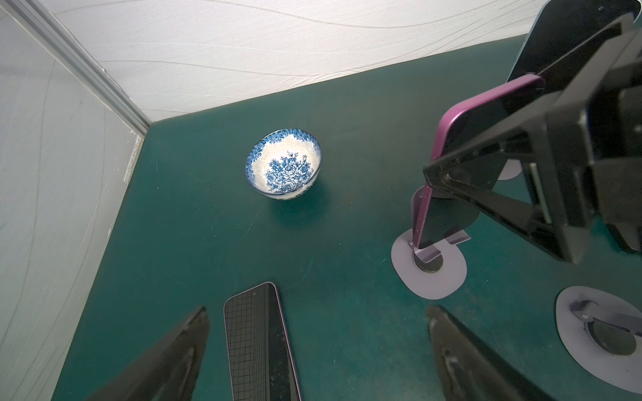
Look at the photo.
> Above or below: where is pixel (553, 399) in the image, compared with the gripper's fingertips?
Below
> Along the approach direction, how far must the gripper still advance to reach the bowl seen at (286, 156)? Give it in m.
0.31 m
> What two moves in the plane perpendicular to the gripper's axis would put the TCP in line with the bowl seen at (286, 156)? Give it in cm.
Left 5 cm, then down 3 cm
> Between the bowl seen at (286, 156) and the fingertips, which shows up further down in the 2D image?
The fingertips
